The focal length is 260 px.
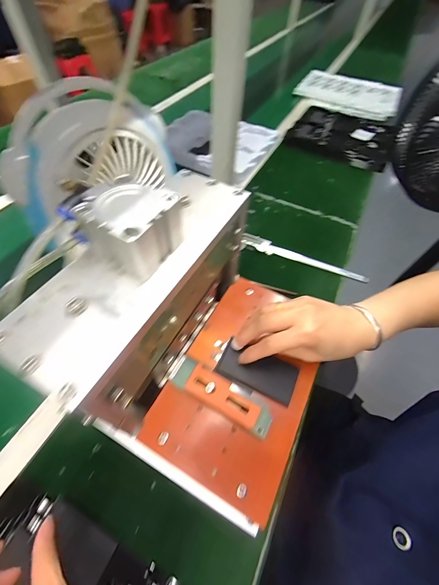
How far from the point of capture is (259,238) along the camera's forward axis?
0.546 metres

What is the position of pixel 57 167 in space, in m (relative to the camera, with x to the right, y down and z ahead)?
(-0.209, -0.161, 0.331)

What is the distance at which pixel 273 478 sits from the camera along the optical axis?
235 mm

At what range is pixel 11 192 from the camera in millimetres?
323

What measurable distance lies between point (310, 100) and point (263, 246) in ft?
2.801

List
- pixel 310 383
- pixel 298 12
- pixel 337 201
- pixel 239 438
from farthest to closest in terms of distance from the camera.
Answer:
pixel 298 12, pixel 337 201, pixel 310 383, pixel 239 438

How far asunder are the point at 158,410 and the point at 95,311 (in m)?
0.139

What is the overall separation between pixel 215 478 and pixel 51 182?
39.3 cm

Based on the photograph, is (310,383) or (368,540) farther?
(310,383)

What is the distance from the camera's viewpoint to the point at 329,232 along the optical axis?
0.621 m

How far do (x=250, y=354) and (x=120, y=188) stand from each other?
7.67 inches

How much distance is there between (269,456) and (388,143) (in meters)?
0.939

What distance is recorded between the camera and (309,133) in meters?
0.831

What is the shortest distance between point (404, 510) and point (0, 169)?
528 millimetres

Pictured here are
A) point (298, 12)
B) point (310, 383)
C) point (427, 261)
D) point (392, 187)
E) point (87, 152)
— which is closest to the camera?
point (310, 383)

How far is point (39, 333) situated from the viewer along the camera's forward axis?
0.161 m

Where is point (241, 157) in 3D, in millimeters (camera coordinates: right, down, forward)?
(64, -387, 735)

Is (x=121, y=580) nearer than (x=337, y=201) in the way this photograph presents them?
Yes

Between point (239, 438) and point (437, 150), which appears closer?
point (239, 438)

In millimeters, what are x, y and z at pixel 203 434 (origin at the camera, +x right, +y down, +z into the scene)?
(-16, 142, 257)

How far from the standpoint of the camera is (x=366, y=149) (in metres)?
0.794

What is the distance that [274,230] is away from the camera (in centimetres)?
64.6

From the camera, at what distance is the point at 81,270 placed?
0.190m
